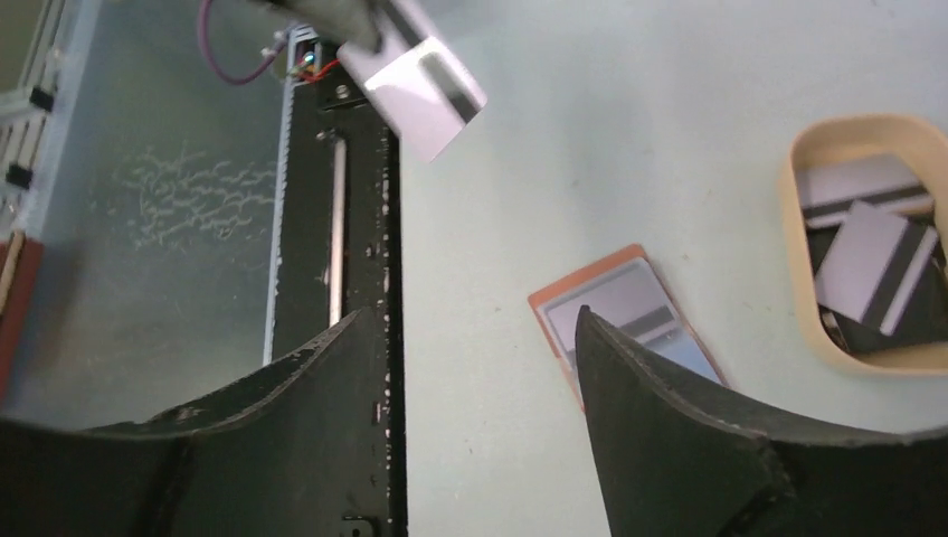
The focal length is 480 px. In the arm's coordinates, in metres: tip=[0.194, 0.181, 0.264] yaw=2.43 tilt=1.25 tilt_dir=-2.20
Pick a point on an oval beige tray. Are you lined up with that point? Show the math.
Oval beige tray: pixel (847, 139)
Where the gripper would land, going straight down: (552, 395)
Gap right in the image: about 0.240 m
Gap up in the image: about 0.182 m
Image right, in the arm's axes = (cos(yaw), sin(yaw)) = (cos(2.43), sin(2.43)) = (-0.757, 0.653)
Image up, in the arm's axes = (-sin(yaw), cos(yaw)) = (-0.653, -0.757)
Move = gap right * image right + gap up * image up = 0.240 * (-0.757, 0.653) + 0.182 * (-0.653, -0.757) = (-0.301, 0.019) m
New position = tip + move = (0.194, 0.181) + (-0.301, 0.019) = (-0.107, 0.200) m
Distance to move = sqrt((-0.301)^2 + 0.019^2) = 0.302 m
Lined up (within 0.02 m)? 0.302 >= 0.02, so no
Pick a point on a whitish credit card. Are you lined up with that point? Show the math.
Whitish credit card: pixel (416, 81)
Where the gripper would land, going straight down: (552, 395)
Gap right in the image: about -0.046 m
Gap up in the image: about 0.150 m
Image right, in the arm's axes = (cos(yaw), sin(yaw)) = (cos(2.43), sin(2.43)) = (-0.757, 0.653)
Image up, in the arm's axes = (-sin(yaw), cos(yaw)) = (-0.653, -0.757)
Move = gap right * image right + gap up * image up = -0.046 * (-0.757, 0.653) + 0.150 * (-0.653, -0.757) = (-0.063, -0.144) m
New position = tip + move = (0.194, 0.181) + (-0.063, -0.144) = (0.131, 0.037) m
Distance to move = sqrt((-0.063)^2 + (-0.144)^2) = 0.157 m
Lined up (within 0.02 m)? 0.157 >= 0.02, so no
